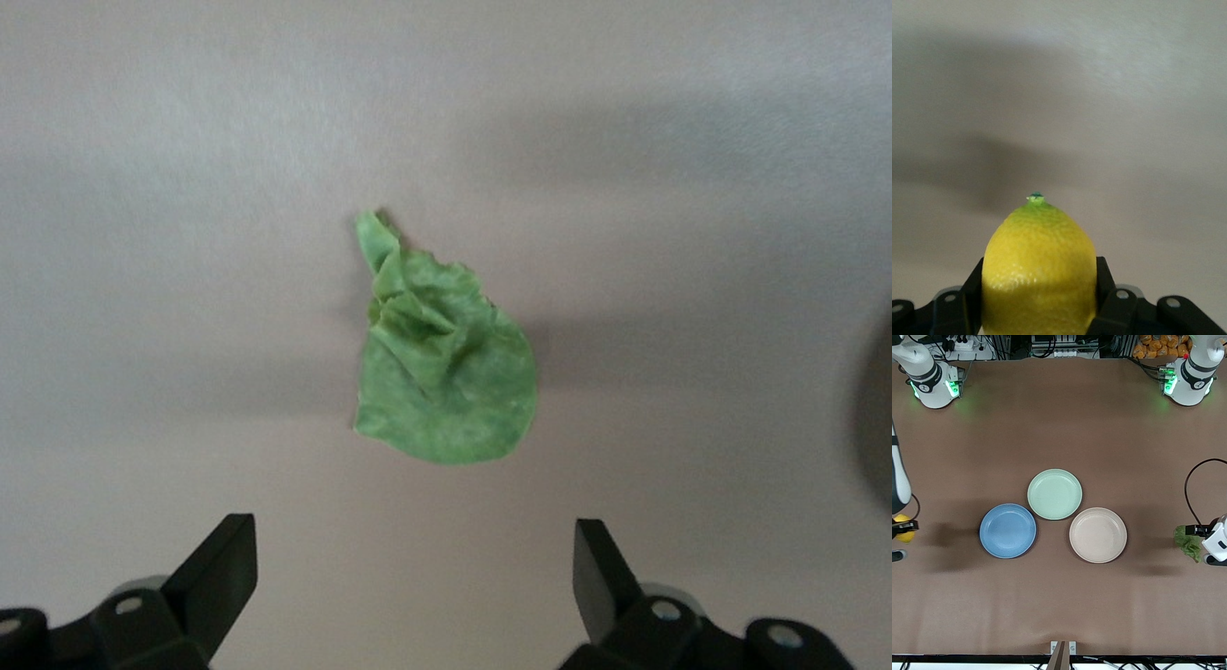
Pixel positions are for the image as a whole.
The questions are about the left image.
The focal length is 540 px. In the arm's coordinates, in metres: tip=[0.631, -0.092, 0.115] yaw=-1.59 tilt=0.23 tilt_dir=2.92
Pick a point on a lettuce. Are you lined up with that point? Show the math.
Lettuce: pixel (444, 366)
Spot straight below the gripper: (439, 399)
Offset right in the picture ~ 0.003 m
Offset up in the picture ~ 0.020 m
Picture right, in the arm's axes = (cos(yaw), sin(yaw)) = (cos(-1.59), sin(-1.59)) = (-0.019, -1.000)
Picture up, in the arm's axes = (-sin(yaw), cos(yaw)) = (1.000, -0.019)
Move = offset right * picture right + offset up * picture up = 0.003 * (-0.019, -1.000) + 0.020 * (1.000, -0.019) = (0.020, -0.003) m
Goal = tip + move = (0.631, -0.092) + (0.020, -0.003) = (0.651, -0.095) m
Distance to move = sqrt(0.020**2 + (-0.003)**2) = 0.02022 m
Lined up (within 0.02 m)? 0.02022 >= 0.02, so no
